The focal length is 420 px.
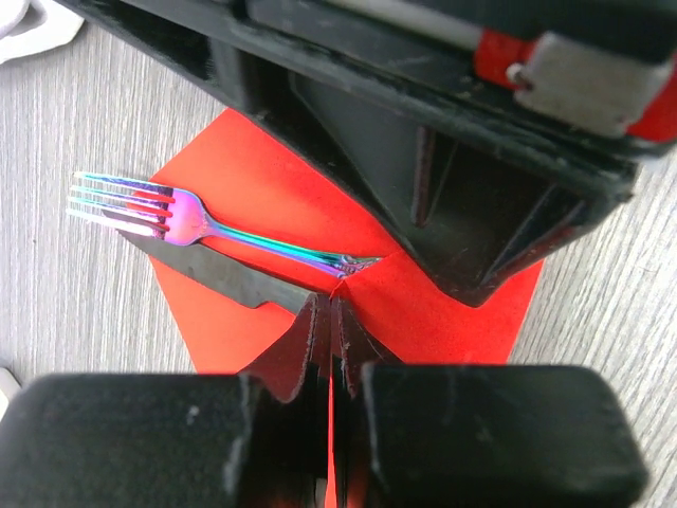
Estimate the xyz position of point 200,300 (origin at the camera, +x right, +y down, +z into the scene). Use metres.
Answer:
(-0.069, 0.022, 0.206)

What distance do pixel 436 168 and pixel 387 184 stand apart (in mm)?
17

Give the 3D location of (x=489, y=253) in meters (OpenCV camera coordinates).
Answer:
(0.032, -0.001, 0.089)

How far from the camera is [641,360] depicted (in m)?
0.122

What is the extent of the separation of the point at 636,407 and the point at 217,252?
16.8 centimetres

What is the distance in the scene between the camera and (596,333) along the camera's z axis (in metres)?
0.127

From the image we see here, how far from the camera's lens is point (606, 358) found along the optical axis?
0.127m

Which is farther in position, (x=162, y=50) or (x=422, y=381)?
(x=162, y=50)

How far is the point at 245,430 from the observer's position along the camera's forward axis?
0.031 meters

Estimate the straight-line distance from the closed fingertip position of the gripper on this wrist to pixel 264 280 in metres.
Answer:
0.041

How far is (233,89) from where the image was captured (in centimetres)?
7.4

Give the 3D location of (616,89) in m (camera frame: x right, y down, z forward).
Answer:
(0.022, -0.013, 0.033)

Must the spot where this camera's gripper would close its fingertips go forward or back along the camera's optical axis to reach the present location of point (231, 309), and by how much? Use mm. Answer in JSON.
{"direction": "forward", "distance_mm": 48}

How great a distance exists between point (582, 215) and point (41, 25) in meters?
0.271

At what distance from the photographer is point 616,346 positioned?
0.125 m

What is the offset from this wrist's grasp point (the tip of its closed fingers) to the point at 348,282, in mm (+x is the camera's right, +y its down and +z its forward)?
(7, -8, 10)

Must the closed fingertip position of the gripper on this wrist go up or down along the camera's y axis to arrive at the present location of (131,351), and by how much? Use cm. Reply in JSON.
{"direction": "down", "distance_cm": 3.8}

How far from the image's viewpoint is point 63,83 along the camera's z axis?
0.778 feet

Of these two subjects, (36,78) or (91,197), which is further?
(36,78)

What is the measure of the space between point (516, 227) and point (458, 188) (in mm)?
13

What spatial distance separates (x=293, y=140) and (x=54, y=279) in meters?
0.262

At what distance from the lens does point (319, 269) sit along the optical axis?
0.167 metres

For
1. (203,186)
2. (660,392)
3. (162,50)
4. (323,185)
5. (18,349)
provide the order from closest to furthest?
(162,50) < (660,392) < (323,185) < (203,186) < (18,349)

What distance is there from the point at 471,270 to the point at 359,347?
33mm

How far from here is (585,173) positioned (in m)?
0.043

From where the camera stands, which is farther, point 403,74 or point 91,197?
point 91,197

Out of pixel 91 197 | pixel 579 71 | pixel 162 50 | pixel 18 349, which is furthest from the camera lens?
pixel 18 349
